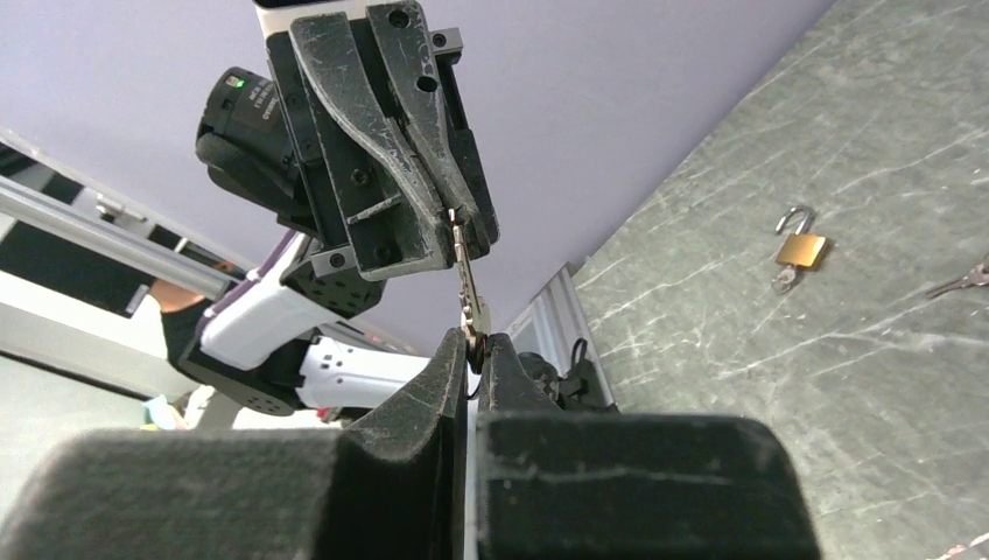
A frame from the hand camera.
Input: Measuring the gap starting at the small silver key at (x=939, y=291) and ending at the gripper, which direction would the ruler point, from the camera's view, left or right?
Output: Left
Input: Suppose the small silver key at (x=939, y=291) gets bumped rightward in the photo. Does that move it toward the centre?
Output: No
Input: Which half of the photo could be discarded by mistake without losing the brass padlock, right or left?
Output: Left
